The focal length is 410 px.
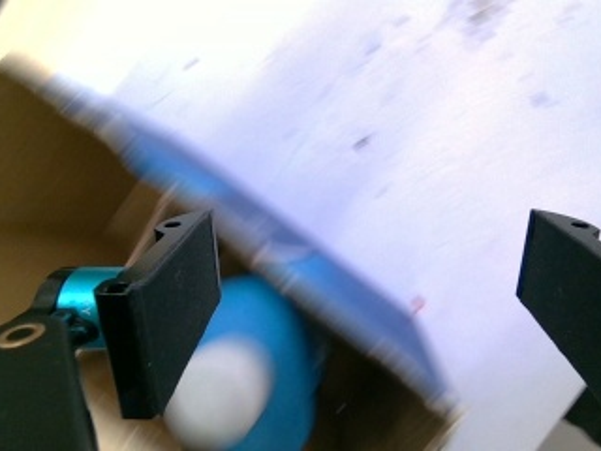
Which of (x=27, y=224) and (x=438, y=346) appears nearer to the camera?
(x=27, y=224)

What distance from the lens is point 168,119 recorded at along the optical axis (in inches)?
13.52

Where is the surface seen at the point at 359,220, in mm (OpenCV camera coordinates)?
(48, -4, 325)

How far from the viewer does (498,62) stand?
1.012 feet

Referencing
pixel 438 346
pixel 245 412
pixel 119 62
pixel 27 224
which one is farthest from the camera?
pixel 119 62

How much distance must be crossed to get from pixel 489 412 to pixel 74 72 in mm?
441

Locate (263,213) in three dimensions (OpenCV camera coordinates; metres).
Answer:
(-0.027, -0.009, 0.310)

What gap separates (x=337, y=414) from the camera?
12.78 inches

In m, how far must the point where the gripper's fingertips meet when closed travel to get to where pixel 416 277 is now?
0.226

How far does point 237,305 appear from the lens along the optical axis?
0.195 m

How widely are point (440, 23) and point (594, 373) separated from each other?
12.14 inches

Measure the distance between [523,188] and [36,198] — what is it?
1.158 feet

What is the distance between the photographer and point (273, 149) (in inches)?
13.11

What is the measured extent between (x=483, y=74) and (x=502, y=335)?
20.8 centimetres

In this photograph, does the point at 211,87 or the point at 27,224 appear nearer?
the point at 27,224

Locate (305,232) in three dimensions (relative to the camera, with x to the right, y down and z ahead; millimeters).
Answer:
(4, 5, 331)

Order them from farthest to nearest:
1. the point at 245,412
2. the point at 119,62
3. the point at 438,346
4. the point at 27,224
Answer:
the point at 119,62 > the point at 438,346 > the point at 27,224 > the point at 245,412

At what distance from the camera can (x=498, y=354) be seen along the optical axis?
314 millimetres

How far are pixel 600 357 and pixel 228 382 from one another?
0.130m

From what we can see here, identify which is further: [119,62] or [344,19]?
[119,62]

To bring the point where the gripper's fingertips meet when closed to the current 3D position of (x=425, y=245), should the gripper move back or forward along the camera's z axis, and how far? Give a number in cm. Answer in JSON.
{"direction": "forward", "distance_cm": 20.9}

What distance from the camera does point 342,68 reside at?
1.064 ft

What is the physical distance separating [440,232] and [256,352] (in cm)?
19.9

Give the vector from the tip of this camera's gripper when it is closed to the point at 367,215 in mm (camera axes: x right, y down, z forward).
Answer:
(35, -10, 214)

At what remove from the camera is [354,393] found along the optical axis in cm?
32.7

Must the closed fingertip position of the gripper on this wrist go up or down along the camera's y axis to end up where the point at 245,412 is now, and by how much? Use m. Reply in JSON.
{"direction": "down", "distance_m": 0.072}

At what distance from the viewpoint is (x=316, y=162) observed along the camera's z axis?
12.94 inches
